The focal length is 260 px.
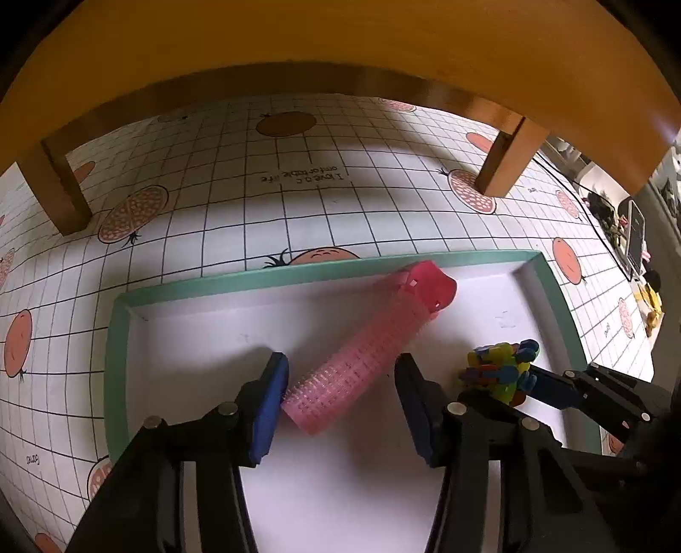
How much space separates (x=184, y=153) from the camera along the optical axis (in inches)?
8.00

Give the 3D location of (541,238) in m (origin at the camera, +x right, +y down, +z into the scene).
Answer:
(0.228, -0.061, 0.226)

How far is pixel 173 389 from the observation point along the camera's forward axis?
11.1cm

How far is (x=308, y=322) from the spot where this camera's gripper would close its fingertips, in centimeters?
2.7

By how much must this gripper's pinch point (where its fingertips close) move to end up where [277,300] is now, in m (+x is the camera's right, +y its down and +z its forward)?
(-0.034, -0.031, 0.009)

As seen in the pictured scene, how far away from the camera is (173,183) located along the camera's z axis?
18.1 centimetres

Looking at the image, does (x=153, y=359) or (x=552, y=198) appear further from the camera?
(x=552, y=198)

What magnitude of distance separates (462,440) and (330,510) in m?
0.08

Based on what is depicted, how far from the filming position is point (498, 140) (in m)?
0.18

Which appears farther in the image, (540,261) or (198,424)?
(540,261)

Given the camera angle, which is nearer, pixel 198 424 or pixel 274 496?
pixel 198 424

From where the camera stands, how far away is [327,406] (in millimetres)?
101

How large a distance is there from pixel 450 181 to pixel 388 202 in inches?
3.62

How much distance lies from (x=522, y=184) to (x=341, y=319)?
1.086 ft

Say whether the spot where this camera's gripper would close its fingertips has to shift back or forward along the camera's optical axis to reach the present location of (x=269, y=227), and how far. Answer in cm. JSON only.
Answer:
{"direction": "forward", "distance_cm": 4.1}

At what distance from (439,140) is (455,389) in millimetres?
301

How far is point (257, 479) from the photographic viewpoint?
9.9 cm

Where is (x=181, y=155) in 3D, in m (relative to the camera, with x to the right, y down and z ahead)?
(-0.158, -0.137, 0.201)

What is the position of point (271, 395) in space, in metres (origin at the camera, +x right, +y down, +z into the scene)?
(-0.025, 0.038, 0.088)

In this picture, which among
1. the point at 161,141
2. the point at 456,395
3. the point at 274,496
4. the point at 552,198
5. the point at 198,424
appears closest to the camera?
the point at 198,424

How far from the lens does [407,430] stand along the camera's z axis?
0.12 metres

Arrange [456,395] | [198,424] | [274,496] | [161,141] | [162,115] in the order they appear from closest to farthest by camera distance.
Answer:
[198,424] < [274,496] < [456,395] < [161,141] < [162,115]

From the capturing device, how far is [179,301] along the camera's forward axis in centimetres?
12.0

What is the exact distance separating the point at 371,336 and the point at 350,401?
0.101ft

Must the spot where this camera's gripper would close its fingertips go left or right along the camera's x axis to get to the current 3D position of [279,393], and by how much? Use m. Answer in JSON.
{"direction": "left", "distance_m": 0.025}

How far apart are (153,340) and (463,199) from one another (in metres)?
0.28

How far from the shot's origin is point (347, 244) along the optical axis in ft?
0.57
